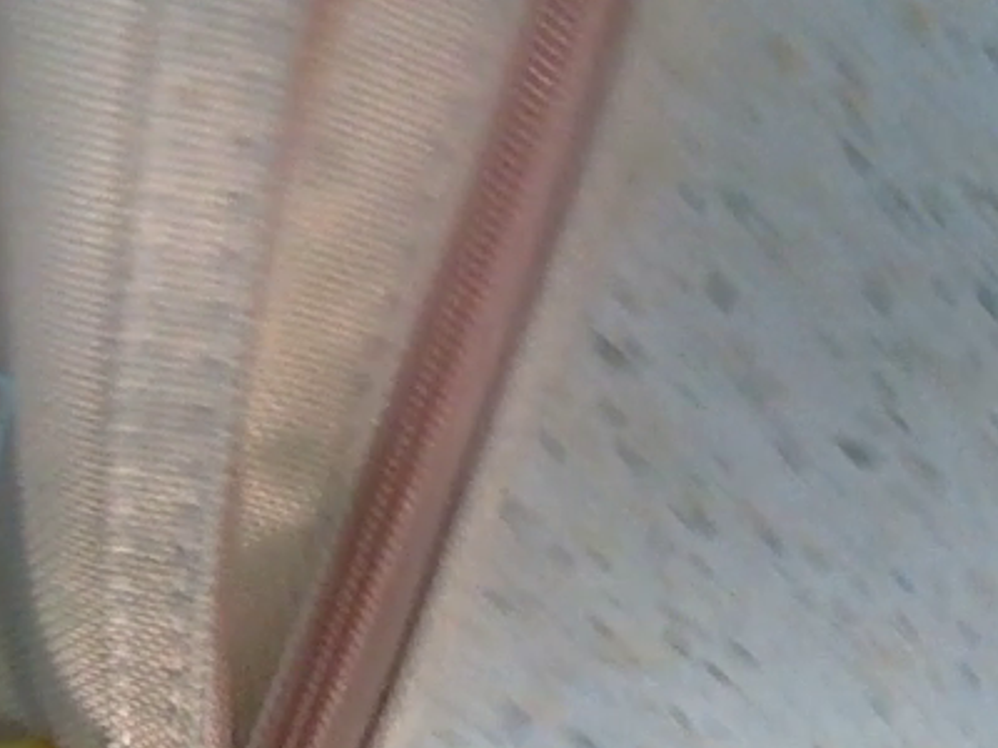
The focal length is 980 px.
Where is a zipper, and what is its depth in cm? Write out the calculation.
Pixel: (323, 719)
Opposite edges: (379, 430), (473, 464)
Apparent size = √((473 − 379)² + (464 − 430)²) = 100 px
True size ≈ 1.2 cm
Depth = focal length × true size / apparent size = 980 × 1.2 / 100 = 11.8 cm
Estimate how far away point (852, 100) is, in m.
0.116
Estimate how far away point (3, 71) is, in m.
0.089
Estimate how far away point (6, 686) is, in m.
0.099
